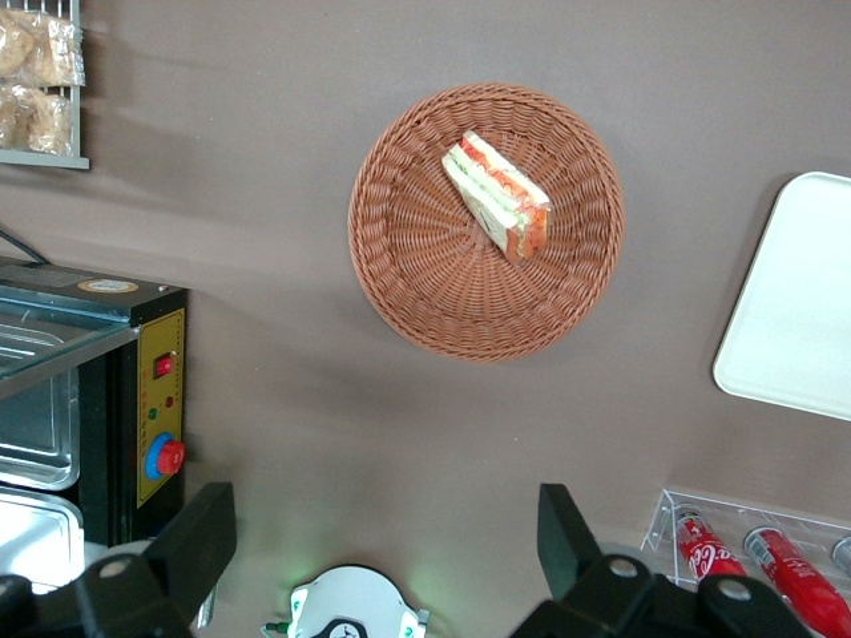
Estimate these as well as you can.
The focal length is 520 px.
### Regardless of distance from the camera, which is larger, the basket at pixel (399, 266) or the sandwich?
The basket.

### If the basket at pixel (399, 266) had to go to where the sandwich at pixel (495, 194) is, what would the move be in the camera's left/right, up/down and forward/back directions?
99 millimeters right, 56 millimeters up, 114 millimeters back.

